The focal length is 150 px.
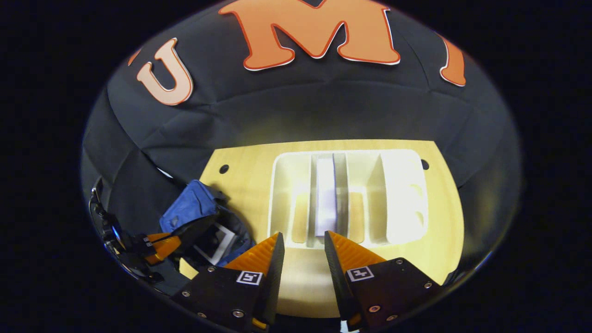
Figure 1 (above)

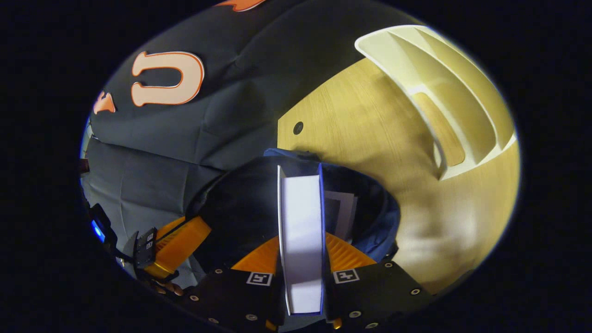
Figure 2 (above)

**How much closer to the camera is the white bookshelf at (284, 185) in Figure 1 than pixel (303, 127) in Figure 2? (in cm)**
10.4

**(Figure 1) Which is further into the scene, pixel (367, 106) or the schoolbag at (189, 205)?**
schoolbag at (189, 205)

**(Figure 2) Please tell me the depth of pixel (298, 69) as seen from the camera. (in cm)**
35.1

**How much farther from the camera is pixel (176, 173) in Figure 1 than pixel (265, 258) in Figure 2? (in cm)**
57.7

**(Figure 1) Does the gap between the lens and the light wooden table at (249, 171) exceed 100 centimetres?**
No.

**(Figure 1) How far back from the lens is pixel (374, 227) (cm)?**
32.3

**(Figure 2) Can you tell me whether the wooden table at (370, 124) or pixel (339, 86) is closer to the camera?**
wooden table at (370, 124)

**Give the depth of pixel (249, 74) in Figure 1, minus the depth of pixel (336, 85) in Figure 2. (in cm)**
-12.8

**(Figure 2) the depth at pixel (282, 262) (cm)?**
9.5

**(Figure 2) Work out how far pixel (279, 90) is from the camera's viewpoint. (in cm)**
44.2

